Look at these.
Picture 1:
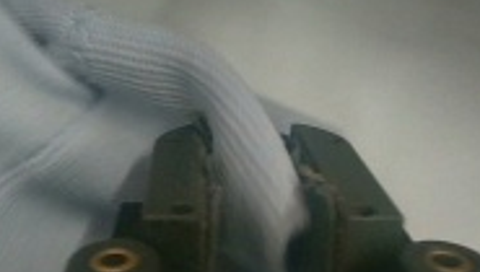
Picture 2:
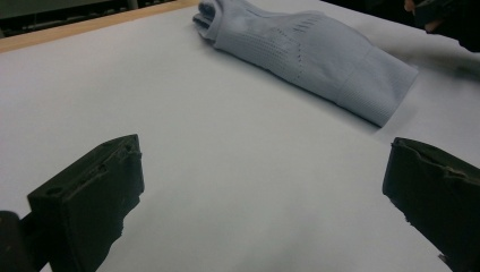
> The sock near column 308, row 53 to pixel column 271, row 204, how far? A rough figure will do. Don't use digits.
Eighteen centimetres
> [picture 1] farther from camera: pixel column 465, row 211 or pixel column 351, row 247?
Pixel column 465, row 211
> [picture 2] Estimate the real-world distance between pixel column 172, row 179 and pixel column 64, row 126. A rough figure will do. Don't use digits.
Twelve centimetres
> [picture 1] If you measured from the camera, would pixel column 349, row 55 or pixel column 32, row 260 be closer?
Pixel column 32, row 260
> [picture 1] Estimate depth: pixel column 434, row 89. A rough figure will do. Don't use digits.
Fifteen centimetres
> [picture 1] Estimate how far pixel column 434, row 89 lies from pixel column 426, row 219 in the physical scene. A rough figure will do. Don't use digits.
Four centimetres
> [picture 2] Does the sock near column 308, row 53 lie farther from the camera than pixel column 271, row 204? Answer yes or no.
Yes
